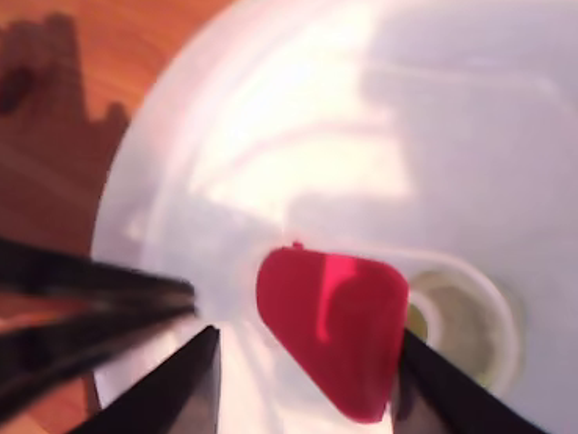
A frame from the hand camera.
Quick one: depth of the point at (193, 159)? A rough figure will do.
23 centimetres
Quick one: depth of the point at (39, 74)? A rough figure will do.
29 centimetres
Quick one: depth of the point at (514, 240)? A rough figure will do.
19 centimetres
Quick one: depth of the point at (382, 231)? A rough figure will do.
21 centimetres
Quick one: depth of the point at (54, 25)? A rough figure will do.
28 centimetres
